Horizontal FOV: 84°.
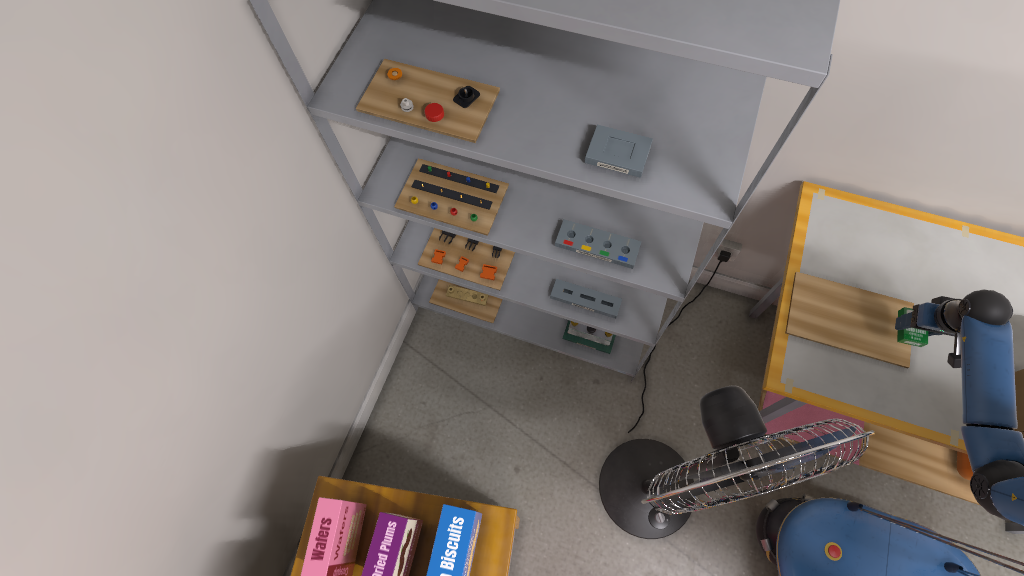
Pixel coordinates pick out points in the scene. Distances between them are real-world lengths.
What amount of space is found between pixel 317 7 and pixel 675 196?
2.607 ft

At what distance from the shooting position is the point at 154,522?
111.9 centimetres

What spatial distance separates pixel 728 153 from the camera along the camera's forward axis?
1.081 meters

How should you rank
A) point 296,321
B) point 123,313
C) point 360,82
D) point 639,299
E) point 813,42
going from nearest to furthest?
point 813,42
point 123,313
point 360,82
point 296,321
point 639,299

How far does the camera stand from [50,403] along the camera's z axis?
2.684ft

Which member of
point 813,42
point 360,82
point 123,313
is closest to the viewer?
point 813,42

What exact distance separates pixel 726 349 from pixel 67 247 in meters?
1.989

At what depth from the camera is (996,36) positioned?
1.059m

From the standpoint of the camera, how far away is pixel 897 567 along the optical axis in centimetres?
159.5

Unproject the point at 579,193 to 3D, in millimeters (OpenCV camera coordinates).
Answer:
(176, -246, 1478)

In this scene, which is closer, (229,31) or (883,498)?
(229,31)

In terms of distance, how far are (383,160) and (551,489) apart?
122.8cm

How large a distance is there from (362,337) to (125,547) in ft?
2.882

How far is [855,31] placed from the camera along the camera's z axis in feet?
3.749

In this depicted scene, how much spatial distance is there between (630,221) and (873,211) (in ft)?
2.145

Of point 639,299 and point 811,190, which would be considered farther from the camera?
point 639,299

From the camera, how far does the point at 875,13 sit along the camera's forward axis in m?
1.098

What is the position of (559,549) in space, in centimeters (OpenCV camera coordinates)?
(15.8, 87.2, 189.0)

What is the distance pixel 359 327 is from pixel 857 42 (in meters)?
1.487

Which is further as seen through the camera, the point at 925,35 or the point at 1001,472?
the point at 925,35

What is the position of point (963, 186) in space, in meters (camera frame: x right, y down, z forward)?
(1.112, -0.250, 1.397)

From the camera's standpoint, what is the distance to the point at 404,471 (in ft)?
6.585

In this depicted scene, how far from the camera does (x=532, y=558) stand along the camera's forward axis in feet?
6.175
